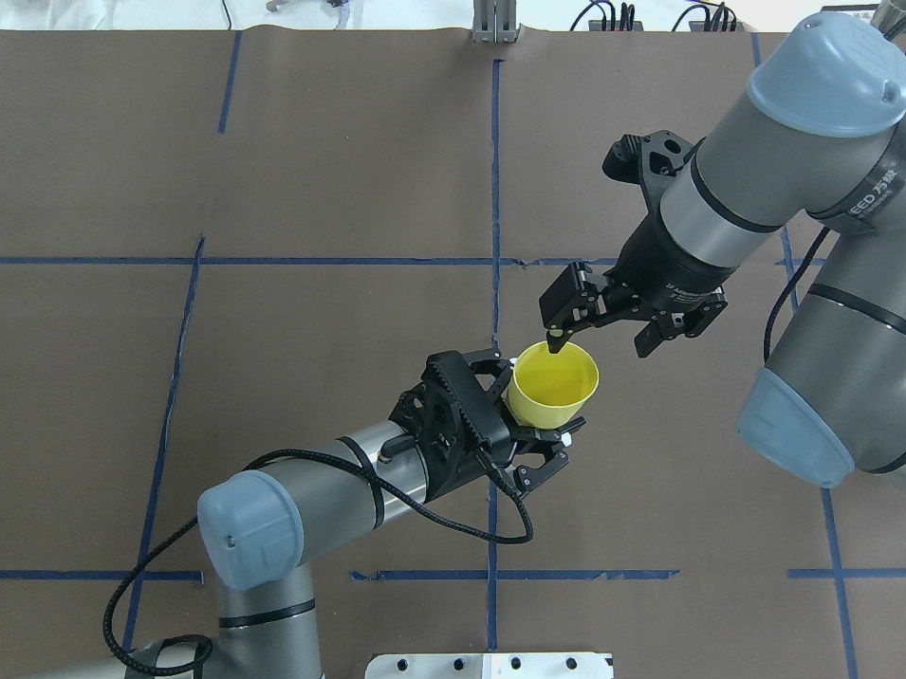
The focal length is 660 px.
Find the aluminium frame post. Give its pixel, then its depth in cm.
(493, 21), 99.0 cm
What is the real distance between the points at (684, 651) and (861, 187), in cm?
55.9
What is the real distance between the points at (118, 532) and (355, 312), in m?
0.374
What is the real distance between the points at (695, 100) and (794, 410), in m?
0.727
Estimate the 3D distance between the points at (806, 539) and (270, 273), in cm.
74.9
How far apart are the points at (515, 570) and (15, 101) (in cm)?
98.9
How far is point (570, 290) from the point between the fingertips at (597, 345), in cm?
11.3
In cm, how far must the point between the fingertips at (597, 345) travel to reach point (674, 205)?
19.2
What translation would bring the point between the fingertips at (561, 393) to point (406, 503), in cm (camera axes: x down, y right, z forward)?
7.2, -12.8, -14.1
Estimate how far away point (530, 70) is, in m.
1.017
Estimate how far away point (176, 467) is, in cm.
79.3
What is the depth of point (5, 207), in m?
0.923
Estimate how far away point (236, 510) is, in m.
0.431
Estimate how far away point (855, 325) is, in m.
0.389
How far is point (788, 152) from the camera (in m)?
0.372
